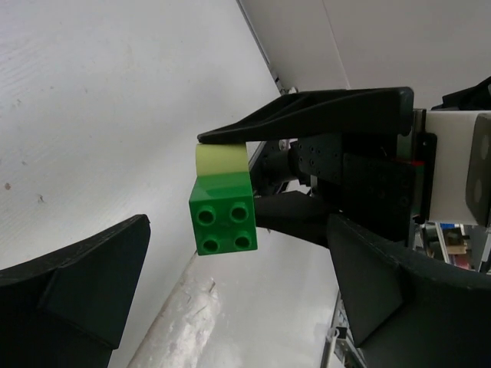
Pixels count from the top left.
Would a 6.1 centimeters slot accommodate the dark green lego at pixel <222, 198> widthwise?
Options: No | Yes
Yes
